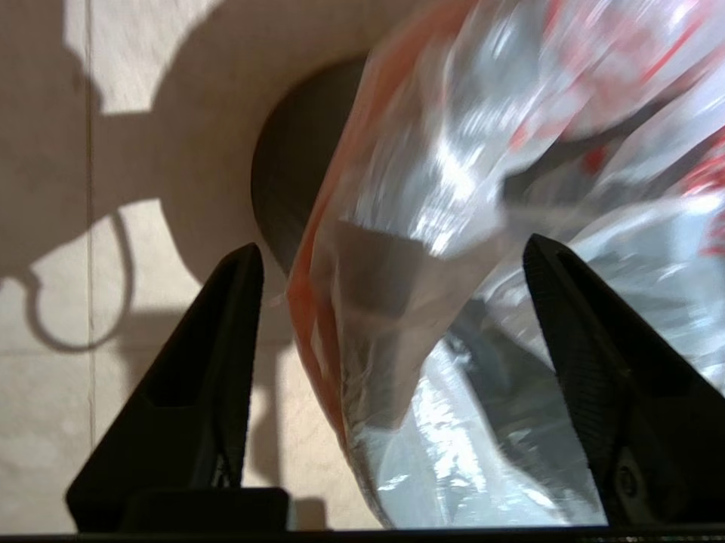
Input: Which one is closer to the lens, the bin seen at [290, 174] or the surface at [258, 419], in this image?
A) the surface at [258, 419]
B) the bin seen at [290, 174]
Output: B
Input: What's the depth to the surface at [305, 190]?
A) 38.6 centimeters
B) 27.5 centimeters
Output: A
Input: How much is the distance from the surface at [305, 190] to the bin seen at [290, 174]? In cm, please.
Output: 1.7 centimeters
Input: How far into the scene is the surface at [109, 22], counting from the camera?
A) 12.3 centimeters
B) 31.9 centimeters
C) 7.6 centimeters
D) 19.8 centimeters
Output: B
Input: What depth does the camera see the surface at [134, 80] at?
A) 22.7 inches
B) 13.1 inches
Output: B
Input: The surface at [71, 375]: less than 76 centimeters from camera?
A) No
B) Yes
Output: B
